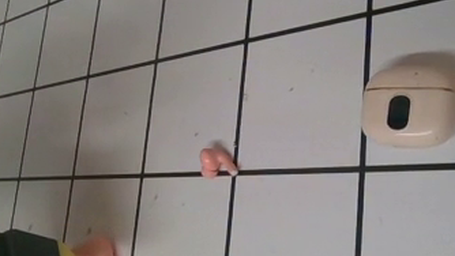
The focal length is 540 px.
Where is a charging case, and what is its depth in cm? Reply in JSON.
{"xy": [412, 102], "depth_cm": 28.6}
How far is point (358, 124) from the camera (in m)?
0.330
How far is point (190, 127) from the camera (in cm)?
42.3
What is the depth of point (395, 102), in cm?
29.2
